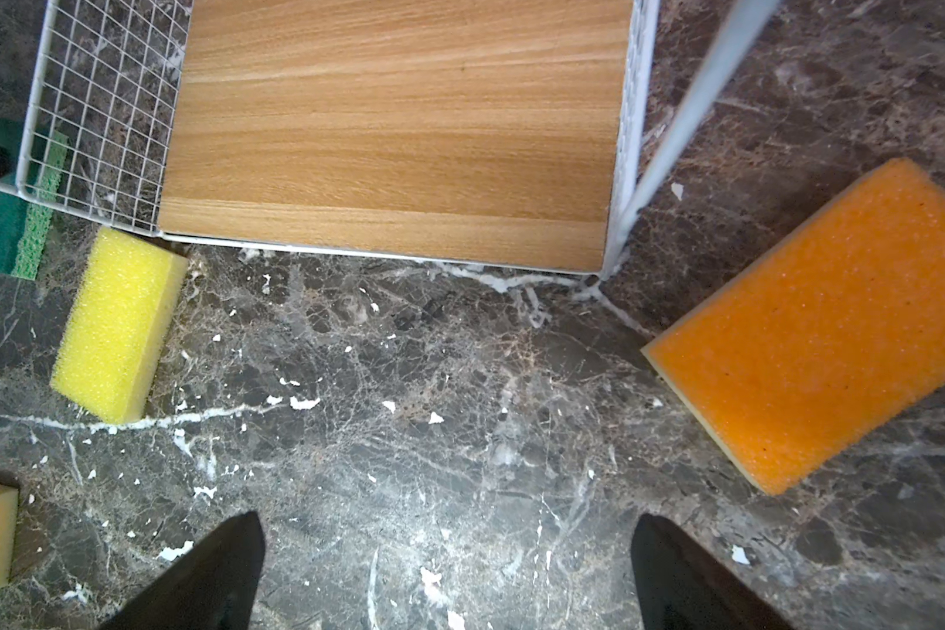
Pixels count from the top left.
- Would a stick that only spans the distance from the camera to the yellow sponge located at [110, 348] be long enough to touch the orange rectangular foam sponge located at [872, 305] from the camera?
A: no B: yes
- B
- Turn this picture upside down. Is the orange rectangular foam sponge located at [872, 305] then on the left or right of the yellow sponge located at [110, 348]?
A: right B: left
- B
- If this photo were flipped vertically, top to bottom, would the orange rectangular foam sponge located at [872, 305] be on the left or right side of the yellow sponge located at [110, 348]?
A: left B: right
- B
